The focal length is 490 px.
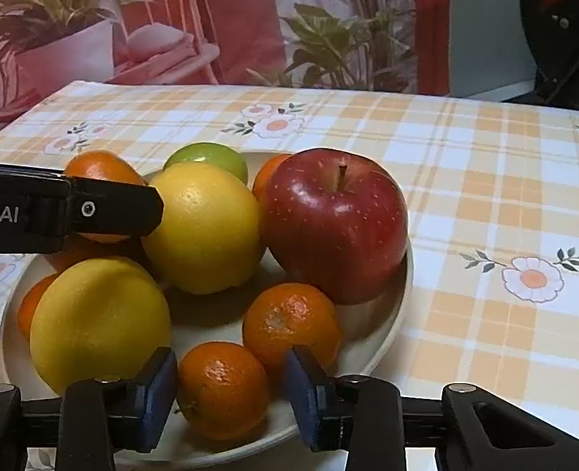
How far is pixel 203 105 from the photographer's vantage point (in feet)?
1.398

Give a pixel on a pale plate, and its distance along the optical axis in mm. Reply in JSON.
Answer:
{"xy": [385, 329], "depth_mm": 181}

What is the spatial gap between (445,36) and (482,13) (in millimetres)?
477

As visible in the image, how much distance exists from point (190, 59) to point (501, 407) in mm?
699

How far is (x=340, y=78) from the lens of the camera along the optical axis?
2.736ft

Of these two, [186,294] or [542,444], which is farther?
[186,294]

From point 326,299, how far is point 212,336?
6.0 centimetres

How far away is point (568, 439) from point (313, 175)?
0.145 metres

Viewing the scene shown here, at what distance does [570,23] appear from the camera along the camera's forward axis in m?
1.010

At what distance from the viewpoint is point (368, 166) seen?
19.9 cm

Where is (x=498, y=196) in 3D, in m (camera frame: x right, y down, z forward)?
(0.121, -0.023, 0.263)

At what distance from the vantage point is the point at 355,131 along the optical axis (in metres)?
0.344

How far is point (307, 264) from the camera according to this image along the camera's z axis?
189 mm

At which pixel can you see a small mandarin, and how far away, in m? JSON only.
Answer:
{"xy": [225, 391], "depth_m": 0.157}

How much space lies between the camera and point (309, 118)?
0.372 metres

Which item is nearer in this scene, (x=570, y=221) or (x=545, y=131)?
(x=570, y=221)

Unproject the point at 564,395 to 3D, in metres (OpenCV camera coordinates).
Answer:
(0.110, 0.061, 0.163)

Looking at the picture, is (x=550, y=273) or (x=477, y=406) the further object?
(x=550, y=273)

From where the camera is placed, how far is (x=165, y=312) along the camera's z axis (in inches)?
7.22

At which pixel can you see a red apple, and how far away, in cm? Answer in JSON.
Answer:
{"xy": [336, 224], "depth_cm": 18.2}
